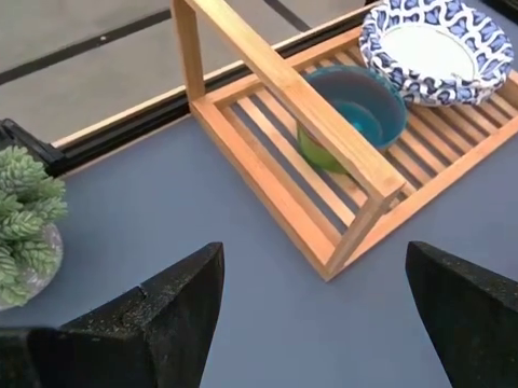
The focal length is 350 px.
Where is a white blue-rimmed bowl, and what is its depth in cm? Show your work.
Location: (436, 46)
Endpoints: (362, 52), (513, 52)
Size in the image = 513 - 362 = 151 px
True size ≈ 19.2 cm
Distance = focal length · true size / size in the image = 350 · 19.2 / 151 = 44.5 cm
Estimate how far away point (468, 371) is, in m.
0.08
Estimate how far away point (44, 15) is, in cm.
188.6
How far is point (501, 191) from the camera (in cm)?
42.8
